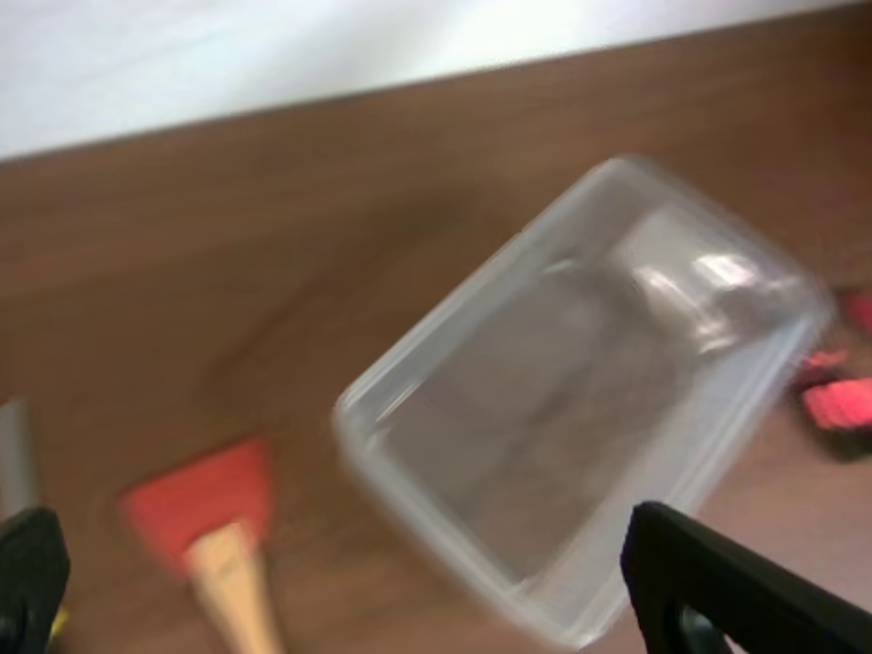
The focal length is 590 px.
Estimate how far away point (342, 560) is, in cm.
39.6
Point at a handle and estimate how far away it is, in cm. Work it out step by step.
Location: (224, 562)
Edge pixels: (205, 605), (264, 585)
Span in pixels = sqrt((264 - 205)^2 + (605 - 585)^2) = 62 px
Real span ≈ 3.9 cm
Depth = focal length * real span / span in pixels = 590 * 3.9 / 62 = 37.1 cm
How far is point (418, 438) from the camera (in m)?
0.438
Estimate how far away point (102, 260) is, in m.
0.492
